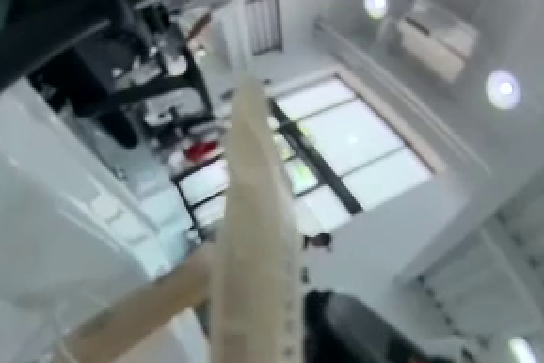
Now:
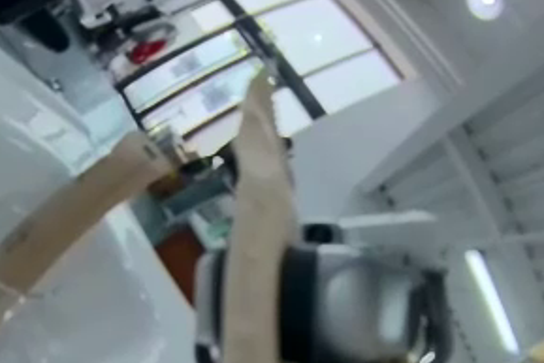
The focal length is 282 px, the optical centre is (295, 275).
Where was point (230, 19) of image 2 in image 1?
[276, 125]
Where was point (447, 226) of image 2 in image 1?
[489, 314]
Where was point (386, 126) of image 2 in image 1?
[421, 219]
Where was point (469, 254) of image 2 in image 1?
[514, 342]
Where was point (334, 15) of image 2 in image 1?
[367, 119]
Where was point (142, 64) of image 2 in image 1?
[197, 162]
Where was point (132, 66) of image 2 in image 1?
[188, 163]
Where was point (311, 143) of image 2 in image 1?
[350, 238]
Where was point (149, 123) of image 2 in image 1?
[200, 214]
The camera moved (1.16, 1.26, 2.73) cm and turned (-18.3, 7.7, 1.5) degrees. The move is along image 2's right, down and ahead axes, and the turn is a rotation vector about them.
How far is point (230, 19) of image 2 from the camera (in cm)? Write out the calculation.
In image 1: (276, 125)
Lens distortion: too large to triangulate
Depth ≈ 348.5 cm
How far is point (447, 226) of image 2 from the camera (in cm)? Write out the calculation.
In image 1: (489, 314)
Lens distortion: too large to triangulate
Depth ≈ 287.6 cm
